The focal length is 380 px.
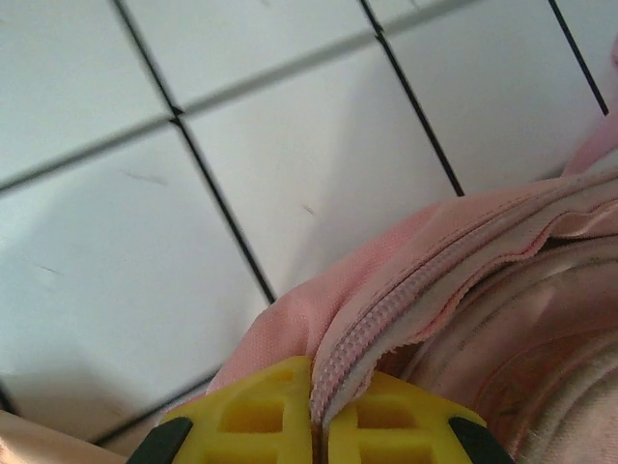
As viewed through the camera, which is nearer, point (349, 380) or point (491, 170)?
point (349, 380)

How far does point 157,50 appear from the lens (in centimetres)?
15.5

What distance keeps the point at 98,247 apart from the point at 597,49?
26.3 centimetres

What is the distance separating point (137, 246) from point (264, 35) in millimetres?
104

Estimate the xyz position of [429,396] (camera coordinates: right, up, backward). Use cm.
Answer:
(2.2, -2.9, -6.9)

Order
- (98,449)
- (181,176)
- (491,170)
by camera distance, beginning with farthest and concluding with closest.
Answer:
1. (491,170)
2. (181,176)
3. (98,449)

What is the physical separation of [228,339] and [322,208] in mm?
66

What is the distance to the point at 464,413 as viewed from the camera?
6.4 cm

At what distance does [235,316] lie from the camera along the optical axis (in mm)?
154

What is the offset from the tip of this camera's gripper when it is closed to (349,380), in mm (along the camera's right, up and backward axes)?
(5, 9, 26)

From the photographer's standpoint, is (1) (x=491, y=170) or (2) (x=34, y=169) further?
(1) (x=491, y=170)

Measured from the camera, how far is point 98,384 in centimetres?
14.1

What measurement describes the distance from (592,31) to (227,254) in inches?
8.79

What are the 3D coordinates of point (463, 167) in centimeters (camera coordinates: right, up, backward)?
(7.4, 3.2, -18.0)

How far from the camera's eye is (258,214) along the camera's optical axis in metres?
0.159

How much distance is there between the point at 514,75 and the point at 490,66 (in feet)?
0.046

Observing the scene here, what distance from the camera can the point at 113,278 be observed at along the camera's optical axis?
145 millimetres

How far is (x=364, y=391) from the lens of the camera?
71 millimetres

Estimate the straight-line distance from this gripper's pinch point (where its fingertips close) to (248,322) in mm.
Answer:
67

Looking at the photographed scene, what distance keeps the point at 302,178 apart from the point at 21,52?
0.118 metres

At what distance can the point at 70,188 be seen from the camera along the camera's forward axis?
0.474 feet

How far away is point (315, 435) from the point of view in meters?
0.064

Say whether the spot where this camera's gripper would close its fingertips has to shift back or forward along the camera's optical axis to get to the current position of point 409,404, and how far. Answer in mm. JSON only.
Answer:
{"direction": "back", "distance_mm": 26}

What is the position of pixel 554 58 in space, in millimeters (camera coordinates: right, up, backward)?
(128, 92, -196)

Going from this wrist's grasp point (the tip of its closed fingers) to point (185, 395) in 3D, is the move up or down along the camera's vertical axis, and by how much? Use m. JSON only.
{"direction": "down", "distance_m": 0.028}

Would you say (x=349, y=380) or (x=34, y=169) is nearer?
(x=349, y=380)

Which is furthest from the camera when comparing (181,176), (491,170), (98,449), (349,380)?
(491,170)
